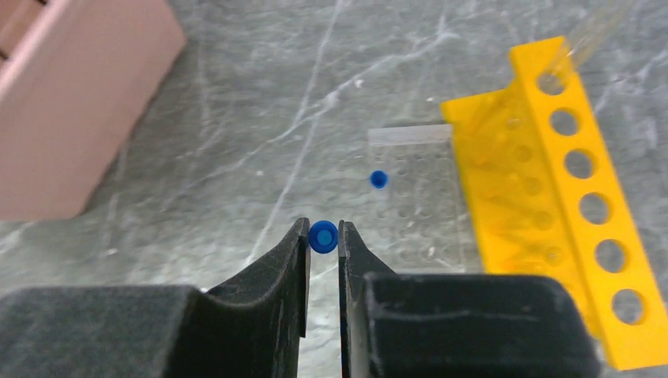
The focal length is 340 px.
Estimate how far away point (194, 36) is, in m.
0.400
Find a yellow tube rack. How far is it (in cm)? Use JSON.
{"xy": [567, 197], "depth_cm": 22.9}
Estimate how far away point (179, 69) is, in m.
0.393
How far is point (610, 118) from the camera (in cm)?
32.6
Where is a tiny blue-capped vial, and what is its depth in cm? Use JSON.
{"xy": [323, 237], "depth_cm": 15.3}
